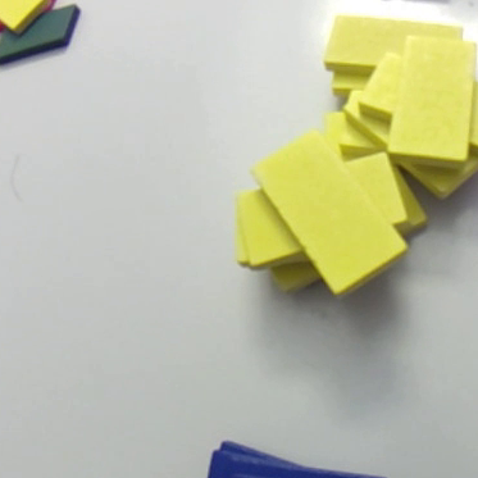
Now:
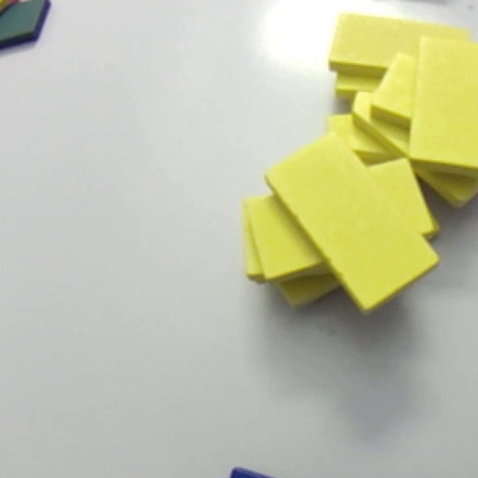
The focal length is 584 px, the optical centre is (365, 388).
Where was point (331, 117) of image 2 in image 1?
[328, 114]
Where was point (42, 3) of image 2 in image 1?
[72, 11]
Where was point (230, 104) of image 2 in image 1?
[238, 103]
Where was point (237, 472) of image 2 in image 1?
[226, 444]
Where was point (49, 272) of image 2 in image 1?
[72, 259]
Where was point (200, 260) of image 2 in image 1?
[206, 249]
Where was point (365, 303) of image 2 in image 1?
[335, 289]
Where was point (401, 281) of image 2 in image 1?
[369, 268]
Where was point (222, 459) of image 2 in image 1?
[216, 435]
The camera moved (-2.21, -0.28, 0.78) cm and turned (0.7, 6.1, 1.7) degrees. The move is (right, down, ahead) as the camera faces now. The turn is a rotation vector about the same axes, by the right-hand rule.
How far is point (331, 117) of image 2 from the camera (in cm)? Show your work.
Match in image 1: (328, 114)
Lens distortion: too large to triangulate
Estimated depth: about 16.2 cm
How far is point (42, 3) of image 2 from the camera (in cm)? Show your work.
Match in image 1: (72, 11)
Lens distortion: too large to triangulate
Estimated depth: about 16.6 cm
